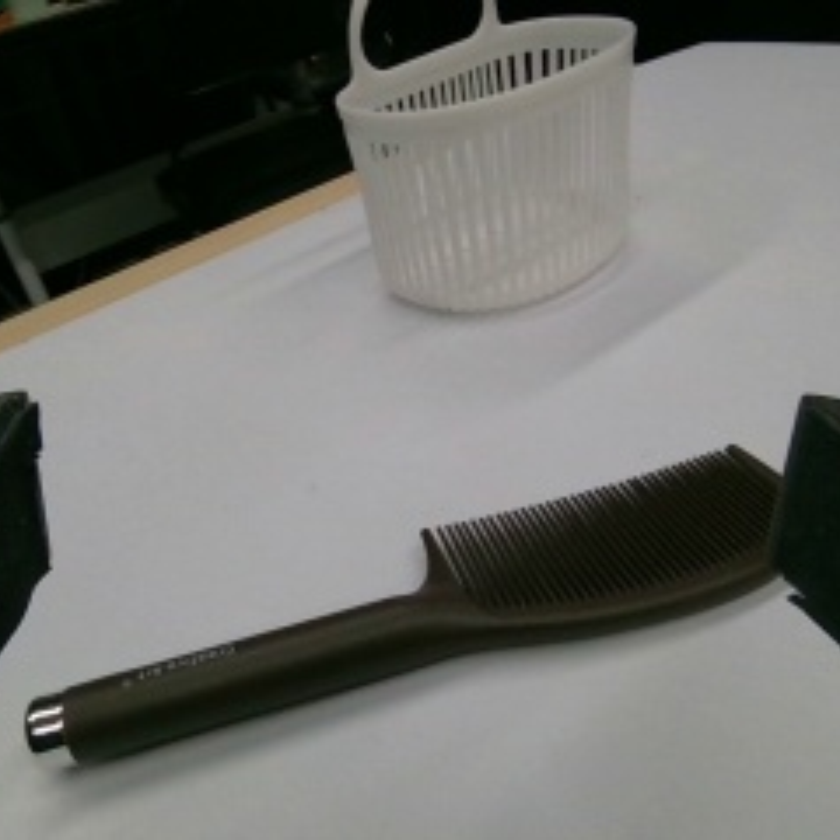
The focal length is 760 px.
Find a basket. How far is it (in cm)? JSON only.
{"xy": [484, 127], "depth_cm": 28.4}
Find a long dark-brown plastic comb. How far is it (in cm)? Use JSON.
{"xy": [586, 565], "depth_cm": 20.8}
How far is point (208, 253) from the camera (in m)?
0.53
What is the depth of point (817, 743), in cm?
16.3
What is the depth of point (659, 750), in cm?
16.9
